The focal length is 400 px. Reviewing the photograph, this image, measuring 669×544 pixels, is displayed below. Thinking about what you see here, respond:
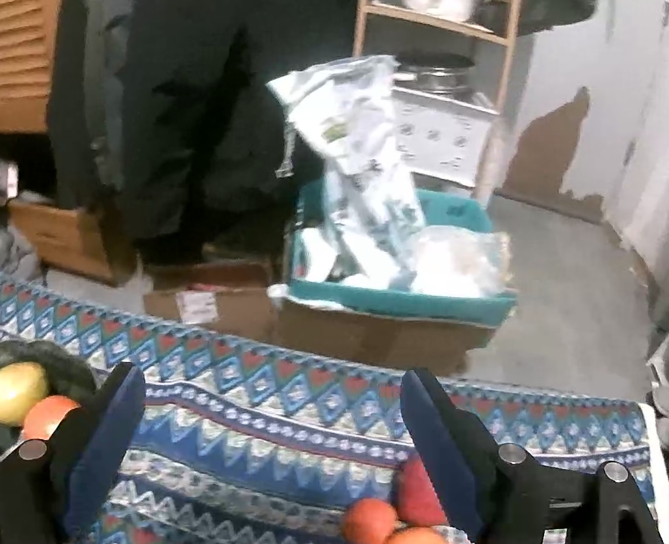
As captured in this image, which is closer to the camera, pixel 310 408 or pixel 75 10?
pixel 310 408

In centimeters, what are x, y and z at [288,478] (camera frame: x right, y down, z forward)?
(-3.6, 18.4, 32.4)

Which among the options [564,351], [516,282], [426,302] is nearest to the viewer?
[426,302]

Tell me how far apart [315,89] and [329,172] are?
0.120 m

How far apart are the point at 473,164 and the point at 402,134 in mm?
156

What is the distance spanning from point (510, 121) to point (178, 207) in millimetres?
895

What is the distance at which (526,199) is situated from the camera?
64.06 inches

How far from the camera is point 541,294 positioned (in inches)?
46.56

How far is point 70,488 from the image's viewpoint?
0.192 feet

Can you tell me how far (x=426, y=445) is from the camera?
0.096m

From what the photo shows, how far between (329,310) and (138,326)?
0.876 ft

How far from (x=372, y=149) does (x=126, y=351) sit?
1.545 ft

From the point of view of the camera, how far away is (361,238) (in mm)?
610

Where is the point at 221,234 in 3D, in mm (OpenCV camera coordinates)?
(-267, -89, 925)

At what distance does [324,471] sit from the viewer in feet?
1.106

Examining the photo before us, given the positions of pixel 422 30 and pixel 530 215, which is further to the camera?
pixel 530 215

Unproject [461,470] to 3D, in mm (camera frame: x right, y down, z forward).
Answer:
(29, 43, 78)

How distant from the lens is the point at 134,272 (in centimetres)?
94.5

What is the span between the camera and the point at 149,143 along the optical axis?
1.688 ft

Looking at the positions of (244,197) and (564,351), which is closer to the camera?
(244,197)

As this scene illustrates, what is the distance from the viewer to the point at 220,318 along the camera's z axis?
770mm

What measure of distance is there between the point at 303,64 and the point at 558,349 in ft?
3.237

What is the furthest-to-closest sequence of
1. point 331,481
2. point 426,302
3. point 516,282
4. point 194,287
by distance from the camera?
1. point 516,282
2. point 194,287
3. point 426,302
4. point 331,481
